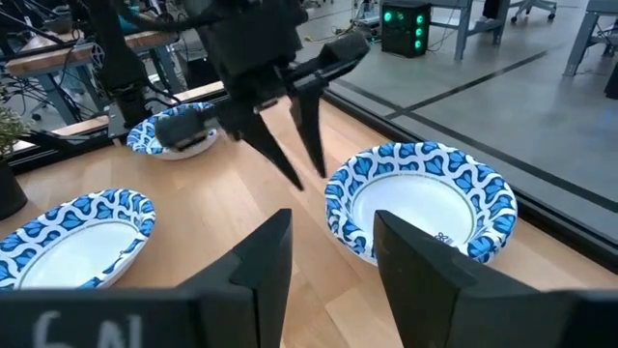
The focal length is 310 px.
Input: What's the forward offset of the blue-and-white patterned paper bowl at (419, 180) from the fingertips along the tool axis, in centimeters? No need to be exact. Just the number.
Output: 26
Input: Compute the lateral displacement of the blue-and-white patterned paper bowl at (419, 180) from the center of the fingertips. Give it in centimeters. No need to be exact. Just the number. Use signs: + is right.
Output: +13
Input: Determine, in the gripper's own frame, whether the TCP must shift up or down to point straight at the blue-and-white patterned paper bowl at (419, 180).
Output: down
